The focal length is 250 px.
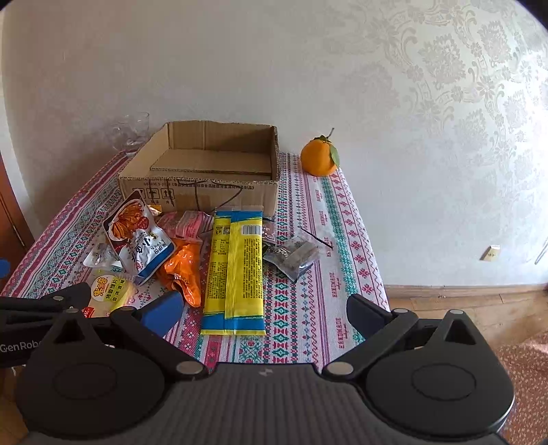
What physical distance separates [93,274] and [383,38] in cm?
72.3

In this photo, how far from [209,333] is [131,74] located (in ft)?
2.01

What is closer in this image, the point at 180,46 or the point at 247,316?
the point at 247,316

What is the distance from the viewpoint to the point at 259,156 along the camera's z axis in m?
0.56

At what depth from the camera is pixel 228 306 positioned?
0.884 ft

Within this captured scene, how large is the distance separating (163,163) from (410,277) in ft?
3.20

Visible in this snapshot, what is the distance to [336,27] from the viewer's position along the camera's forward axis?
1.330 feet

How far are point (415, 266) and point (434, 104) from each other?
0.62 meters

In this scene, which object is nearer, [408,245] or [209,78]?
[209,78]

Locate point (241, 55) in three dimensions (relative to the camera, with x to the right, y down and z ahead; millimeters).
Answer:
(-55, -396, 463)

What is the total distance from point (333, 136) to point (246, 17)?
14.08 inches

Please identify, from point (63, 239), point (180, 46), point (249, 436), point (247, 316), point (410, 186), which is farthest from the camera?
point (410, 186)

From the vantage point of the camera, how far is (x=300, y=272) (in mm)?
322

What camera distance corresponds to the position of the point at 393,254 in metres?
0.84

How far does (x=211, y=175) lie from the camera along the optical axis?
473 millimetres

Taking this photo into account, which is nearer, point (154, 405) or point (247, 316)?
point (154, 405)

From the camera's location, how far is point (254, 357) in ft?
0.80

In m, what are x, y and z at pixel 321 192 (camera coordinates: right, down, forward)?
(0.111, -0.084, 0.498)

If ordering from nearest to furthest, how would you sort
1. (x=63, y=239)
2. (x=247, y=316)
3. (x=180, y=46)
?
(x=247, y=316) < (x=63, y=239) < (x=180, y=46)

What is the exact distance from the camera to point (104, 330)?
0.07 meters

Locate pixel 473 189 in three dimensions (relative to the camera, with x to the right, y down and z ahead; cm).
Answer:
(70.2, -15.2, 64.1)

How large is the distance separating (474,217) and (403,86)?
0.58 meters

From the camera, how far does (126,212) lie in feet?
1.04
